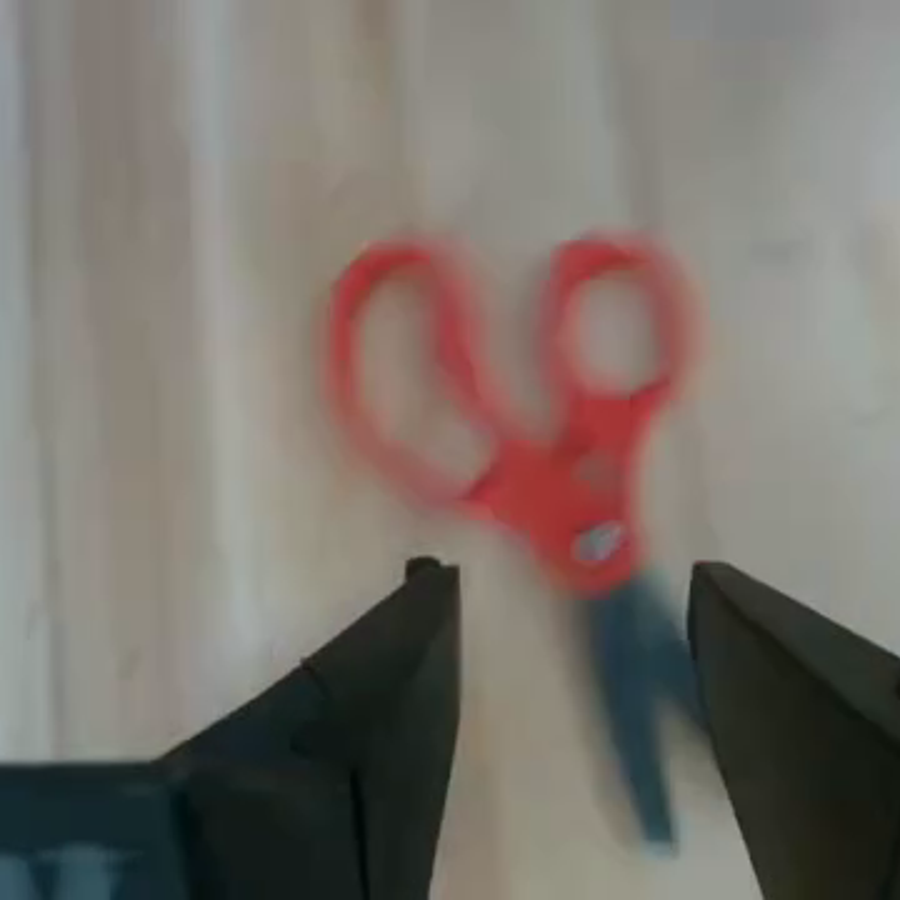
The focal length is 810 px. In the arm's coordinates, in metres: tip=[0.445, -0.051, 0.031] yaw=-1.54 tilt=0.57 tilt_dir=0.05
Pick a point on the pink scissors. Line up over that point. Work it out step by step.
Pink scissors: pixel (551, 488)
Where the gripper would land: (575, 610)
Offset right in the picture ≈ -0.004 m
Offset up in the picture ≈ 0.023 m
Picture right, in the arm's axes = (cos(yaw), sin(yaw)) = (cos(-1.54), sin(-1.54)) = (0.031, -1.000)
Picture up, in the arm's axes = (-sin(yaw), cos(yaw)) = (1.000, 0.031)
Move = offset right × picture right + offset up × picture up = -0.004 × (0.031, -1.000) + 0.023 × (1.000, 0.031) = (0.023, 0.005) m
Target = tip + move = (0.445, -0.051) + (0.023, 0.005) = (0.468, -0.046) m
Distance to move = √(0.023² + 0.005²) = 0.024 m
Lined up before the move (within 0.02 m)? 0.024 ≥ 0.02, so no
